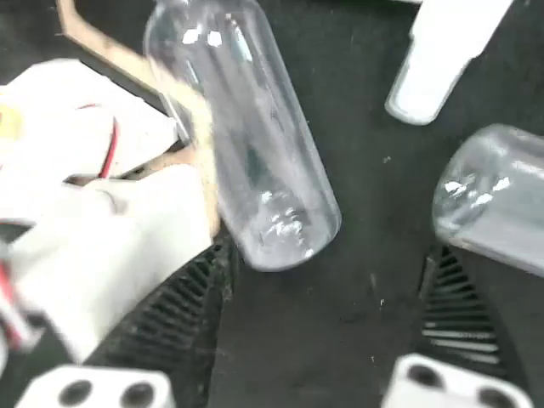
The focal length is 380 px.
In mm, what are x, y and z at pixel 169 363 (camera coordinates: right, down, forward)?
(-21, 36, 85)

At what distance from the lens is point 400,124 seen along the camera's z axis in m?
0.15

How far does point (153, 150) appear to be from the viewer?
16.9 cm

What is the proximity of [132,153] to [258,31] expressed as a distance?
7.5cm

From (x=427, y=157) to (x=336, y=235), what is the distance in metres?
0.05

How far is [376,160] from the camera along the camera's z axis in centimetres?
16.0

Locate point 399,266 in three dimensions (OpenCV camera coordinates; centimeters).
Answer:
(6.3, 3.2, 18.3)

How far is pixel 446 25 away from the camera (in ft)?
0.41

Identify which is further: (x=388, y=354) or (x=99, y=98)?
(x=388, y=354)

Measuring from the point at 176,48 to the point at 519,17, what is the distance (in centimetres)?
12.2

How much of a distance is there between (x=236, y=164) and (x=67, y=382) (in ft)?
0.35

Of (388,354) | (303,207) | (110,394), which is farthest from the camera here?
(388,354)

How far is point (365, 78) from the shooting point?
0.15 meters

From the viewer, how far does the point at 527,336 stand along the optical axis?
19.2 centimetres

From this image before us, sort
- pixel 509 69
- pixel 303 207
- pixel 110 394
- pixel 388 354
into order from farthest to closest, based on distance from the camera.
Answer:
pixel 388 354 > pixel 303 207 > pixel 509 69 > pixel 110 394

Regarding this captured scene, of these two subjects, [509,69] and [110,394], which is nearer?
[110,394]

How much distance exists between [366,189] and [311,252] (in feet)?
0.13

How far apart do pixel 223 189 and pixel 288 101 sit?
4.8 centimetres

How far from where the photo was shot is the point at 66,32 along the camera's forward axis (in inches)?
6.10

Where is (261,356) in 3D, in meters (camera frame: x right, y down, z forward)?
(-0.003, 0.090, 0.222)

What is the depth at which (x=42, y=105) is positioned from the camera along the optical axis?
0.527 ft

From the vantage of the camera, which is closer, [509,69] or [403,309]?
[509,69]

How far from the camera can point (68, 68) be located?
6.23 inches
